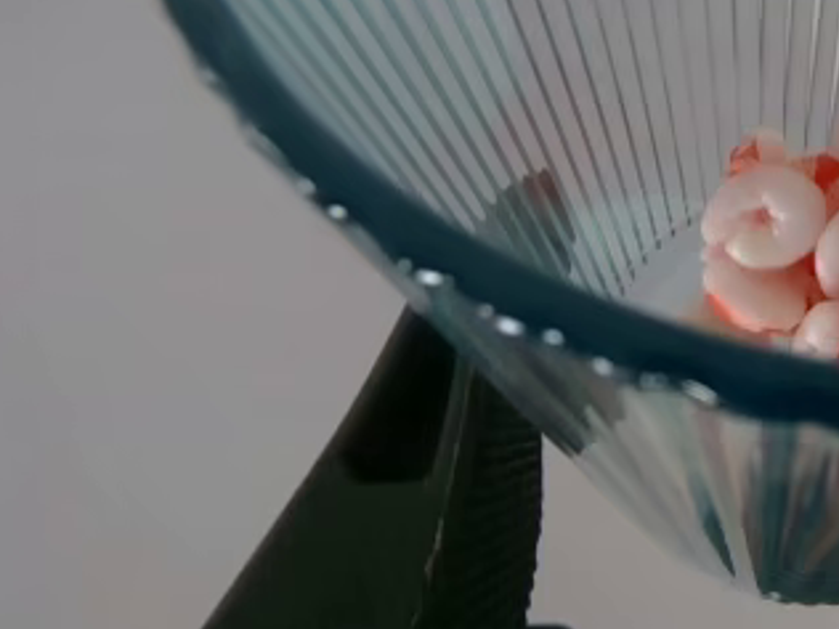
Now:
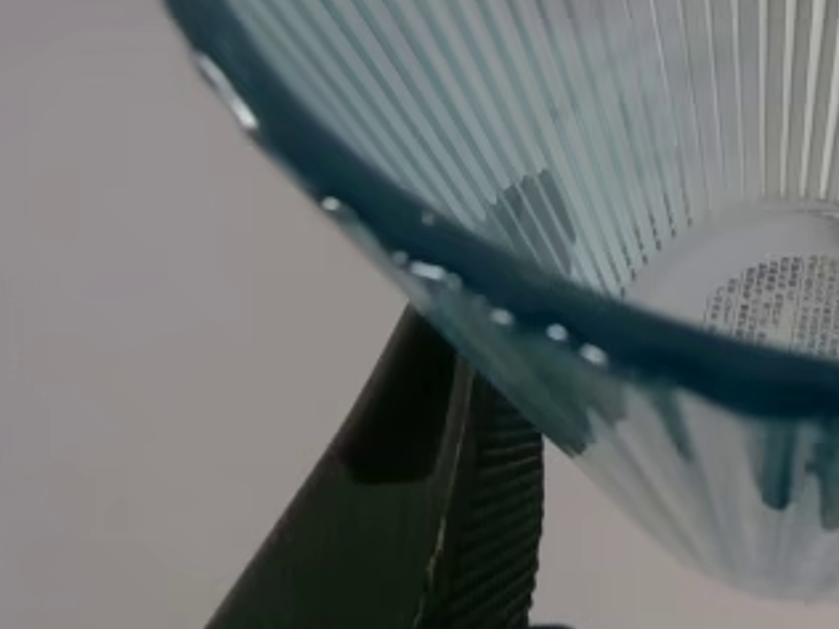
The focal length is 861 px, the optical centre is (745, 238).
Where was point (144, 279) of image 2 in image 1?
[178, 217]
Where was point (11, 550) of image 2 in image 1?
[117, 487]
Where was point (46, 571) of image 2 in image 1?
[152, 502]
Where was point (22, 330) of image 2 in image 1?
[78, 284]
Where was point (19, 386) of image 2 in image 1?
[88, 337]
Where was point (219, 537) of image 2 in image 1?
[300, 451]
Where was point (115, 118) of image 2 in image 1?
[115, 62]
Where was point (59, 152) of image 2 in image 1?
[71, 107]
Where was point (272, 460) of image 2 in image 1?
[335, 371]
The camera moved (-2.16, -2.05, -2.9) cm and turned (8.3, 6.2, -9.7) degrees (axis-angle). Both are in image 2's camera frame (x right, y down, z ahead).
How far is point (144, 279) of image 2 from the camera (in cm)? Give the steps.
Match in image 1: (178, 217)
Lens distortion: small
Corrected for the turn = (178, 217) rotated by (-8.3, -6.2, 9.7) degrees = (37, 233)
Disparity in x = 37 - 144 = -107 px
Pixels from centre = 37 - 745 = -708 px
Depth = (focal length × move right - pixels from centre × move ahead) / disparity = (861 × (-2.16) - (-708) × (-2.9)) / (-107) = (-1859.76 - 2053.2) / (-107) = -3912.96 / (-107) = 36.6 cm
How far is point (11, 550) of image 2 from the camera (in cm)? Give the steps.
Match in image 1: (117, 487)
Lens distortion: too large to triangulate
Depth by eye ≈ 32.1 cm
